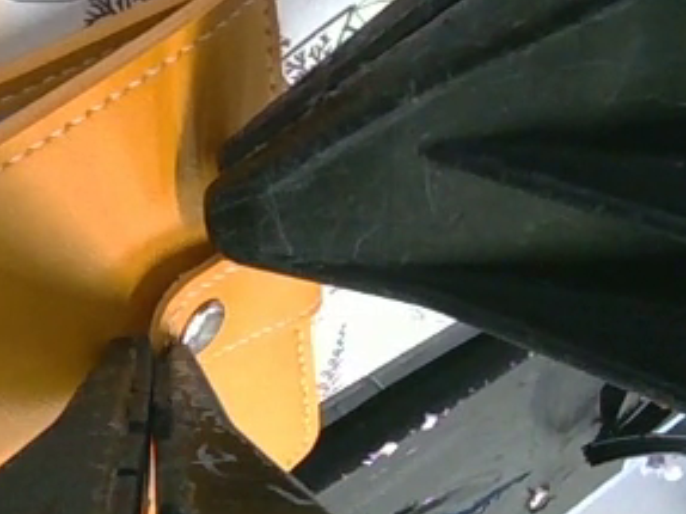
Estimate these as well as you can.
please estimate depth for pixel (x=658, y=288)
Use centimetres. 12.4 centimetres
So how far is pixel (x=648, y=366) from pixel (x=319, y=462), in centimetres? 14.1 centimetres
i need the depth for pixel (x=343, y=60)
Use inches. 5.1 inches
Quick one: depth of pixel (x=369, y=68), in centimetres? 11.6 centimetres
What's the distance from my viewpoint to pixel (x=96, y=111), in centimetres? 11.9 centimetres
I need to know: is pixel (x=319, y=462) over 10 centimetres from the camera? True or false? true
